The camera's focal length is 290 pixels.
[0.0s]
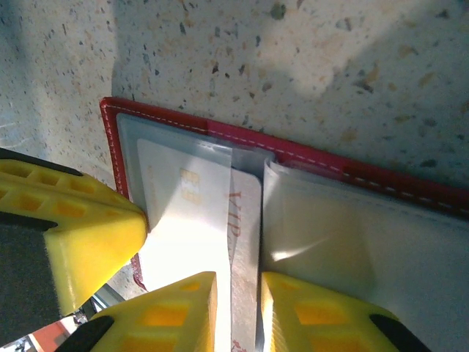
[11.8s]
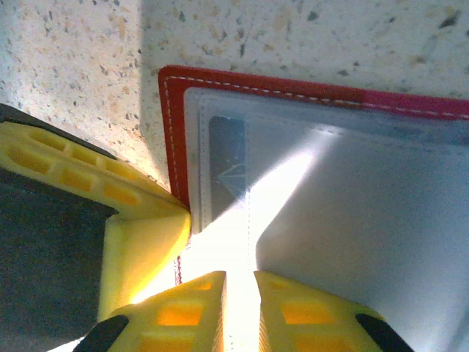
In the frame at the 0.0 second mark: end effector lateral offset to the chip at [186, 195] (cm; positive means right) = -2
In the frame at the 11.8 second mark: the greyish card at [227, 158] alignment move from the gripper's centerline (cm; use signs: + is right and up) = (+0, +4)
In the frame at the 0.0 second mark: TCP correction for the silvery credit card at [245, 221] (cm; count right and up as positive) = (+0, +2)
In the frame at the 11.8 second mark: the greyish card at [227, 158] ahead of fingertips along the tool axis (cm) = 1
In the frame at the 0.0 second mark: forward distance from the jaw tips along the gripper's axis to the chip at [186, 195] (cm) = 2
